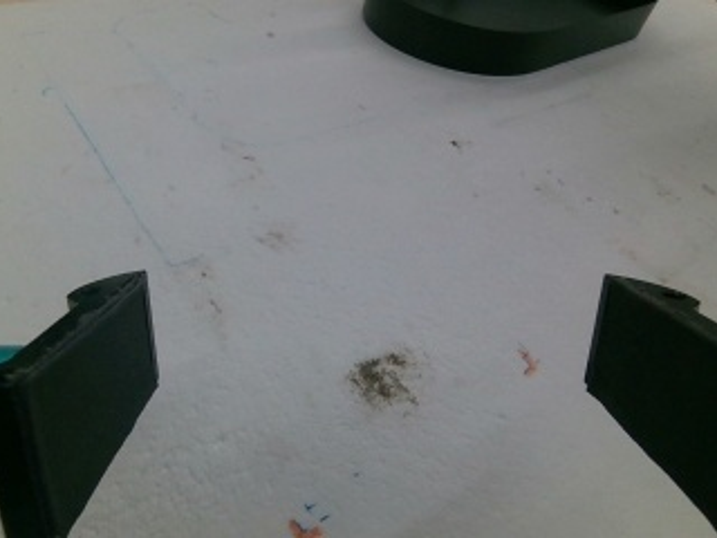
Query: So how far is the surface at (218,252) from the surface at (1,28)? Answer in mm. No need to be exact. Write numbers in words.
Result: Two hundred thirty millimetres
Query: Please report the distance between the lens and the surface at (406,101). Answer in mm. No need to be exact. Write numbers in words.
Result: Two hundred ninety-nine millimetres
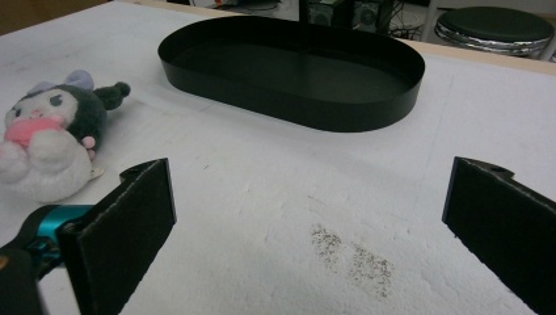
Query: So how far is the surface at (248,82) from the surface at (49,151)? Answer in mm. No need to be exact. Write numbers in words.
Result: One hundred ninety-seven millimetres
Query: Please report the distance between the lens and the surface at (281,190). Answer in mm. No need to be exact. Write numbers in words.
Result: Two hundred three millimetres
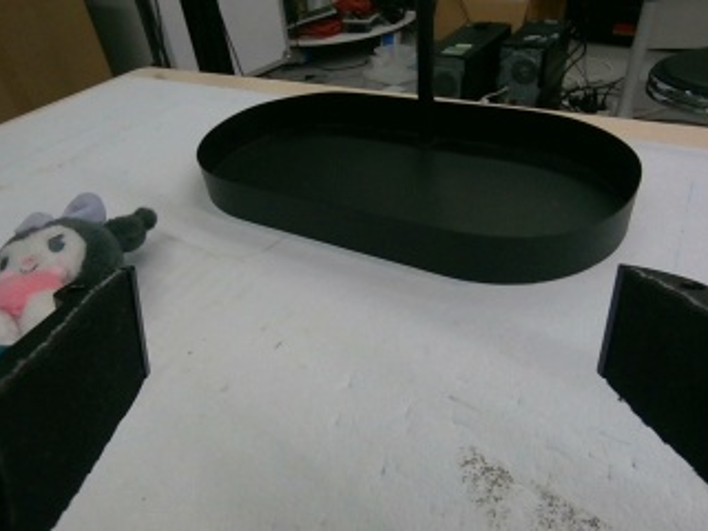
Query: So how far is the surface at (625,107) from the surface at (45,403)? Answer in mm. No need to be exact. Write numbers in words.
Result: One thousand eight hundred seventy-two millimetres
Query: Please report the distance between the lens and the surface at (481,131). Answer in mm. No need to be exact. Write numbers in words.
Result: Three hundred sixty-four millimetres
